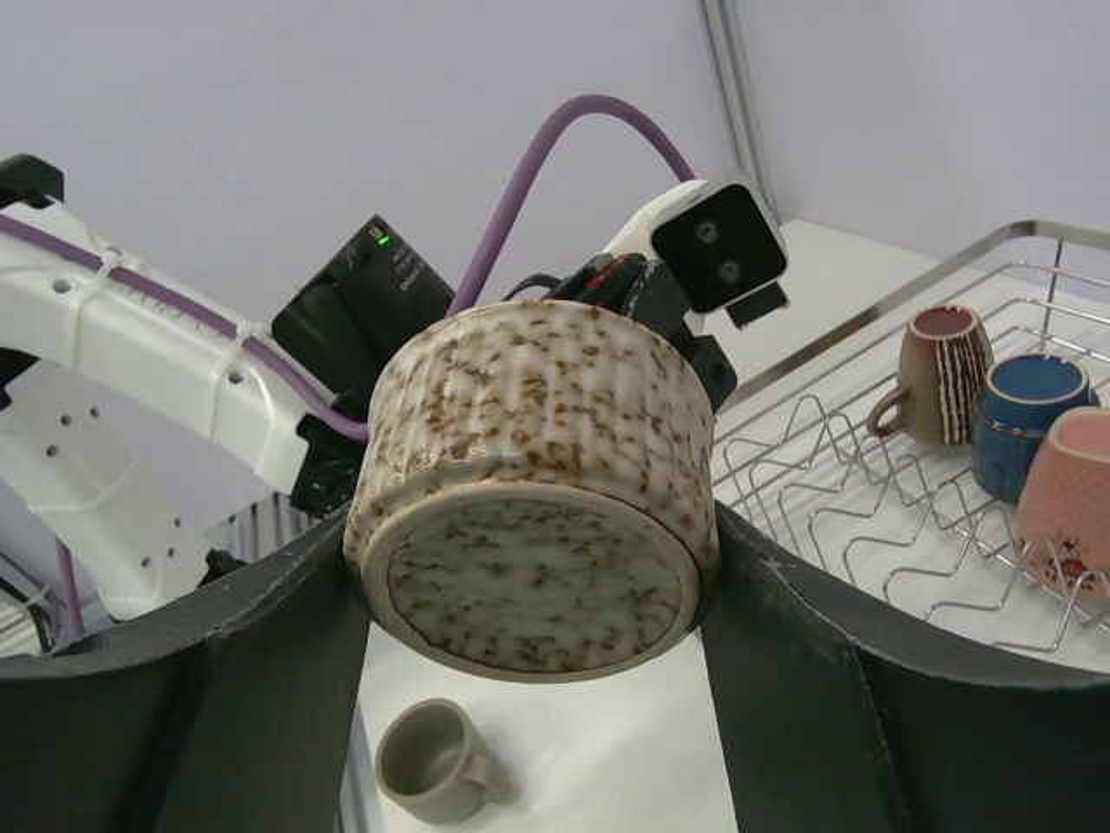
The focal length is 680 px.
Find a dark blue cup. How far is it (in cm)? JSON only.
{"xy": [1027, 417], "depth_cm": 38.8}
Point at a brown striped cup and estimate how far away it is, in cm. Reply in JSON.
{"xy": [937, 373], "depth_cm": 45.5}
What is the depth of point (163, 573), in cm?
47.0
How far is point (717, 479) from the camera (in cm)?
56.4
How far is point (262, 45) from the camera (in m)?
0.650
